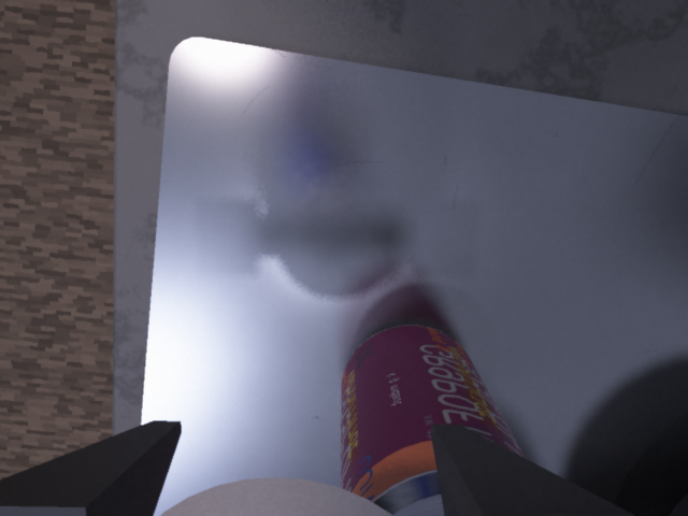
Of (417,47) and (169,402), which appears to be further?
(169,402)

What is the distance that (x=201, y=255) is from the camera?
0.841 ft

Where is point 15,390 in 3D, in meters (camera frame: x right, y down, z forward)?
(-0.610, 0.247, 1.022)

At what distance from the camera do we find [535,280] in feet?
0.851

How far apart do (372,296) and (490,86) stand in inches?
4.25

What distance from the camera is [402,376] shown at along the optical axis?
20.8cm

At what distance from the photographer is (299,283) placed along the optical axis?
260 millimetres

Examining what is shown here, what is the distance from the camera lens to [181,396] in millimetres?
273

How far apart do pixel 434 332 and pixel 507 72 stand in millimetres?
120

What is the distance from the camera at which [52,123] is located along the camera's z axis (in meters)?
0.913

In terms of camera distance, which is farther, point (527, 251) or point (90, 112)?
point (90, 112)

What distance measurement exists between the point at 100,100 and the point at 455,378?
2.890ft

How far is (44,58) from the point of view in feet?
2.920

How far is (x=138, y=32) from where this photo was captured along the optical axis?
0.775 ft

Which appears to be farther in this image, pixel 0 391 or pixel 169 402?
pixel 0 391

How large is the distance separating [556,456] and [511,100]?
0.178 metres

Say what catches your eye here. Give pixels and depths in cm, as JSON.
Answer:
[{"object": "can", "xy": [402, 413], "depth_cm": 18.3}]

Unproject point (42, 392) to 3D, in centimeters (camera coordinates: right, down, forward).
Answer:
(-56.1, 25.1, 102.3)
